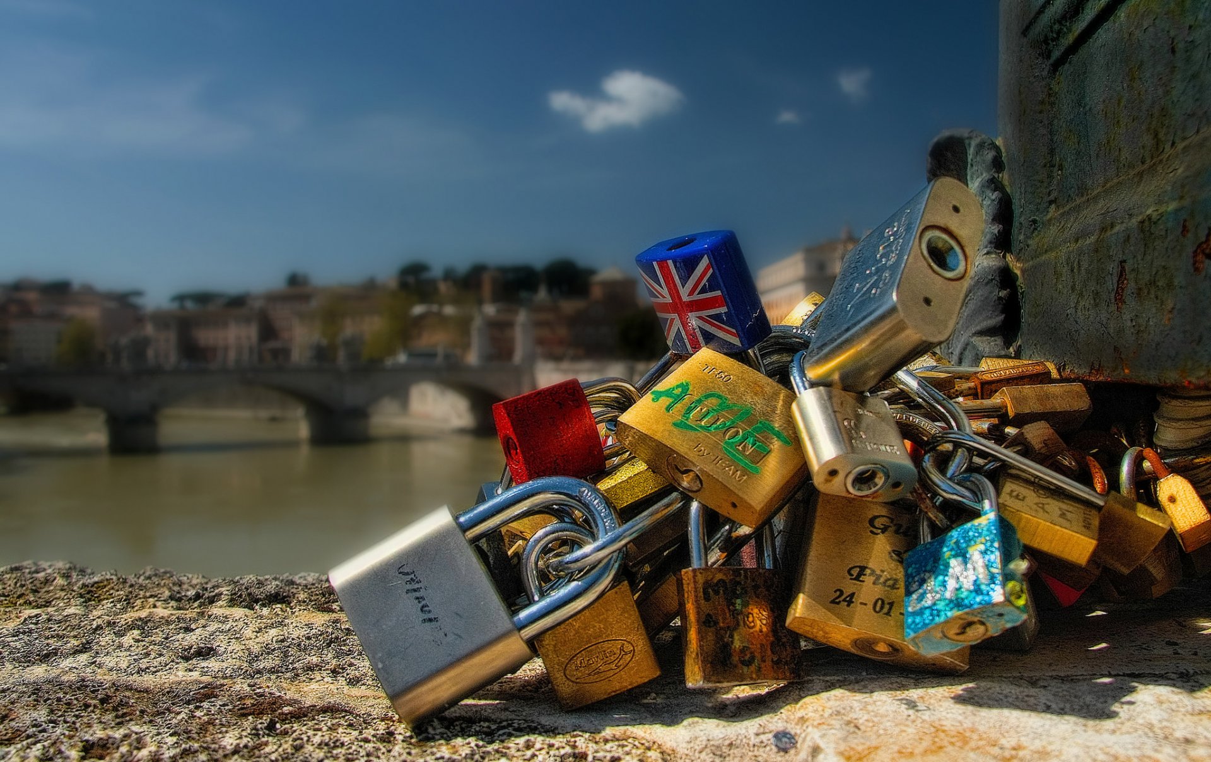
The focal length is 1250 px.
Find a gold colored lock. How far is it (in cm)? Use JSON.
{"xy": [719, 436], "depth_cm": 36.3}
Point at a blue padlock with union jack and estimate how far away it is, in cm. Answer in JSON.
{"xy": [704, 293], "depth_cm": 41.7}
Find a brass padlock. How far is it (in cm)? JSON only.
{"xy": [590, 634], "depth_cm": 36.8}
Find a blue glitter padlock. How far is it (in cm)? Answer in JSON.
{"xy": [965, 580], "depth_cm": 32.4}
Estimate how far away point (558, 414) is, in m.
0.422
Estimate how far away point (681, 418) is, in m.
0.368
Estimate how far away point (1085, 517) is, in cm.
36.8
